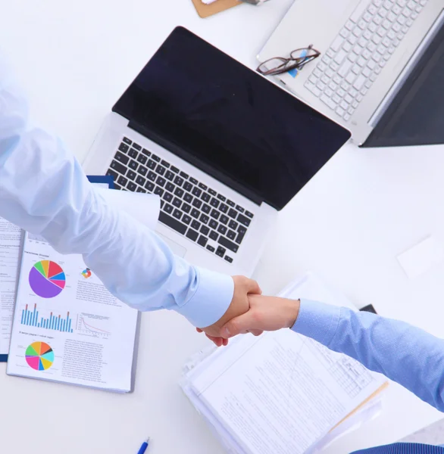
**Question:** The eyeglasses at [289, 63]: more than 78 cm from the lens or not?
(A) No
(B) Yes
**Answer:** B

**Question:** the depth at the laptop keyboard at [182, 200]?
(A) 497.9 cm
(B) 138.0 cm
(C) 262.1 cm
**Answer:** B

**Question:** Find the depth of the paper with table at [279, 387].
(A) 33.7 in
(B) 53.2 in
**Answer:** B

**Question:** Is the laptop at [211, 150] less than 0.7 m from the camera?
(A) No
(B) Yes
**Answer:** A

